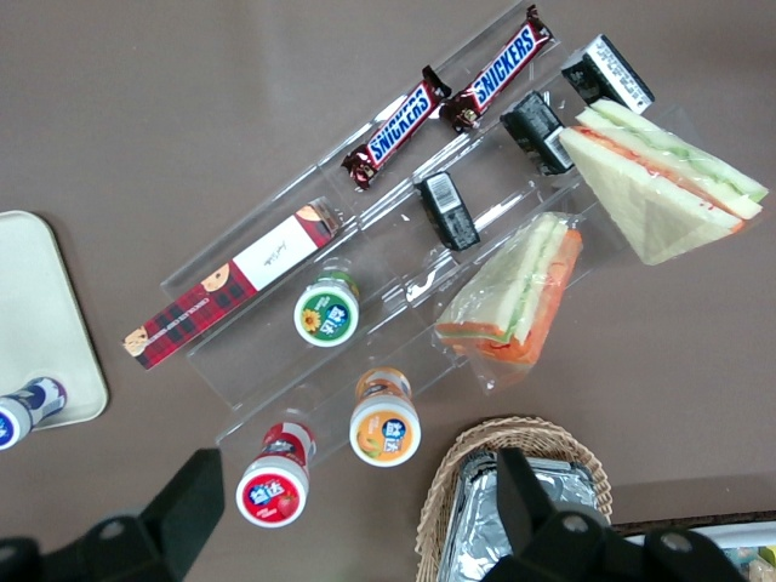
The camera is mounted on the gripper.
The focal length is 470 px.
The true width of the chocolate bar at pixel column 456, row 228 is three centimetres.
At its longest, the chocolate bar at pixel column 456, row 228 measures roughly seven centimetres.
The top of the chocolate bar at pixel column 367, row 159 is five centimetres above the table.
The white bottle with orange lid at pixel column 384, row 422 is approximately five centimetres in width.
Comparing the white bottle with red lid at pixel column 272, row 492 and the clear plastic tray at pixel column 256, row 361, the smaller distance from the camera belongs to the white bottle with red lid.
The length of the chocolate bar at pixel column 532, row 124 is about seven centimetres.
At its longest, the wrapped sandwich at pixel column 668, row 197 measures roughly fourteen centimetres.
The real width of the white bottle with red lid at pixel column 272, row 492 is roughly five centimetres.
